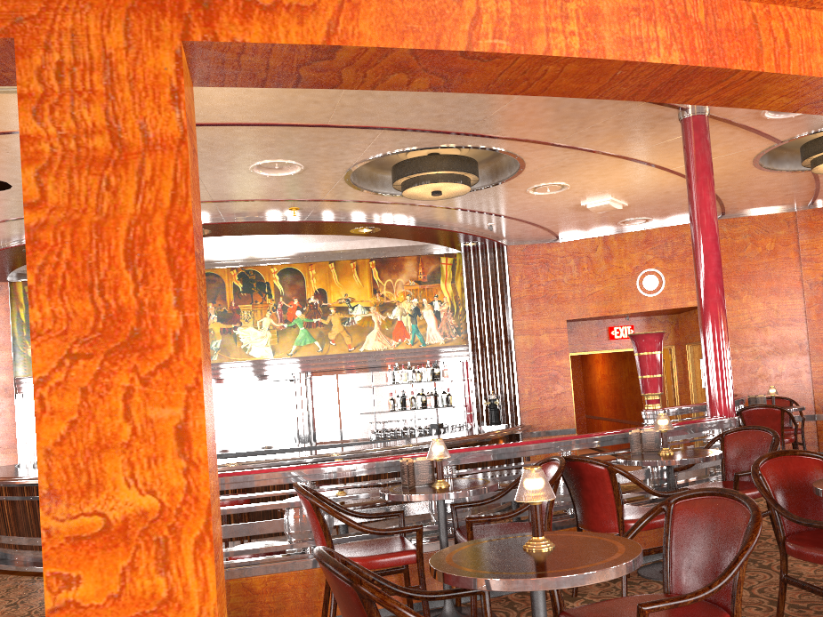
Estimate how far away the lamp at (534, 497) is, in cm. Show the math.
Edges: (534, 466), (534, 553)
Actual span ≈ 27.2 cm
Span in the image = 553 - 466 = 87 px
Focal length ≈ 790 px
Depth = focal length × actual span / span in the image = 790 × 27.2 / 87 = 247.0 cm
